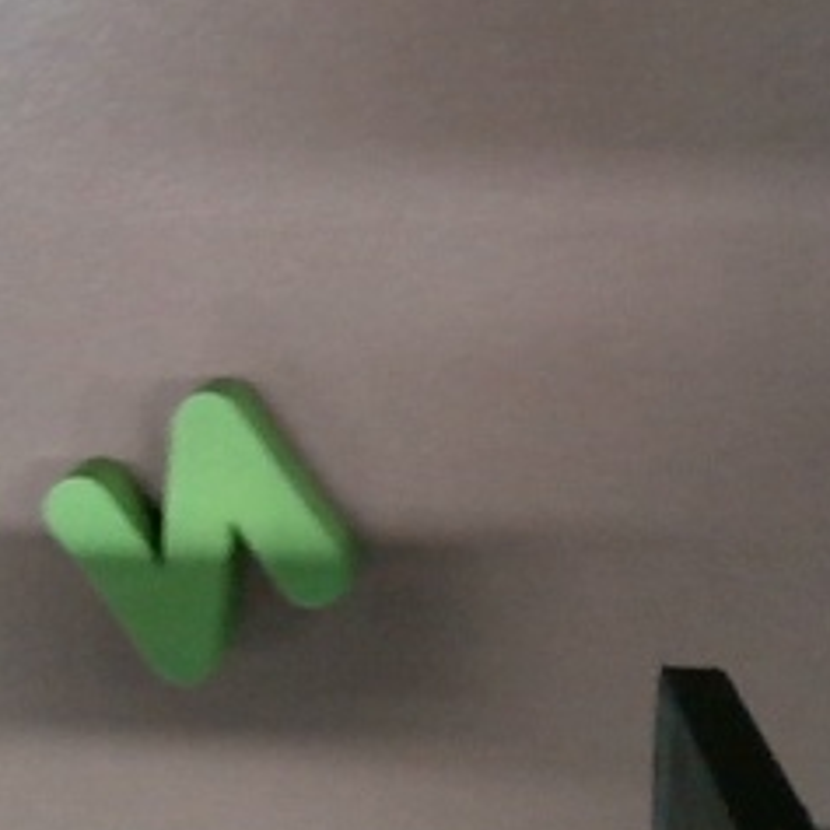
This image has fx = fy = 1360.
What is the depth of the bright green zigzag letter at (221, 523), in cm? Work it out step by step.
True size ≈ 3.2 cm
Endpoints: (106, 602), (306, 466)
Size in pixels = √((306 − 106)² + (602 − 466)²) = 242 px
Distance = focal length × true size ÷ size in pixels = 1360 × 3.2 ÷ 242 = 18.0 cm
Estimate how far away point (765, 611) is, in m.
0.176
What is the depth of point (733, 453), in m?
0.173
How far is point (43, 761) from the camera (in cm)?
18.7
